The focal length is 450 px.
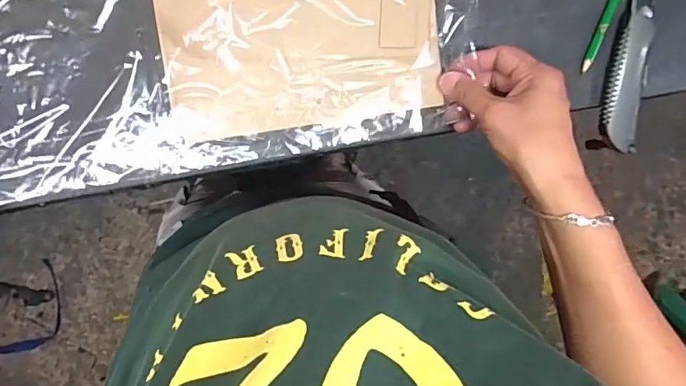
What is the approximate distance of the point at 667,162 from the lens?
5.085 ft

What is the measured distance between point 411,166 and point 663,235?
3.002 feet

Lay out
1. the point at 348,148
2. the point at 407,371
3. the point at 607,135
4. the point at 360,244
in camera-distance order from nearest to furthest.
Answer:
the point at 407,371, the point at 360,244, the point at 348,148, the point at 607,135

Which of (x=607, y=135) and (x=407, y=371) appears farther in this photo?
(x=607, y=135)

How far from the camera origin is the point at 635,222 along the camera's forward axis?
1610mm

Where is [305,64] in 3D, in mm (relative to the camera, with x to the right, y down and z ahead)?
(-35, -116, 401)

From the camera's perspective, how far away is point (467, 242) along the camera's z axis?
1428mm

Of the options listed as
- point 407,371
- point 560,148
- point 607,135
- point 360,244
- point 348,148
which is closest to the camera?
point 407,371

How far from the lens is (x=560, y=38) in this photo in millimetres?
449

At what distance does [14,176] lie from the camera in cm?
37.1

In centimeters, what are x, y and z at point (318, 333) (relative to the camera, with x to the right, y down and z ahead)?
(-1.4, 7.2, 23.4)

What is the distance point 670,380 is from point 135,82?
46.1 centimetres

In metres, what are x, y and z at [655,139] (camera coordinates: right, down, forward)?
(1.026, -0.182, 1.605)

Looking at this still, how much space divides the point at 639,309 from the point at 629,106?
8.66 inches

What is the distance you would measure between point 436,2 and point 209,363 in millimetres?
347

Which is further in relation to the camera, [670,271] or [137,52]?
[670,271]

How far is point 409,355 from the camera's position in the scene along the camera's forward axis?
242 millimetres

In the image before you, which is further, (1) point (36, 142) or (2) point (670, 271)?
(2) point (670, 271)

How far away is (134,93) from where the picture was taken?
38.3cm

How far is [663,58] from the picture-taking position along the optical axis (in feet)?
1.588

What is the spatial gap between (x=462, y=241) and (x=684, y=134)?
84.9cm

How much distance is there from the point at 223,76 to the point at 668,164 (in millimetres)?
1624

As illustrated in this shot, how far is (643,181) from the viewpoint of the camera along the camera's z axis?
5.150 feet
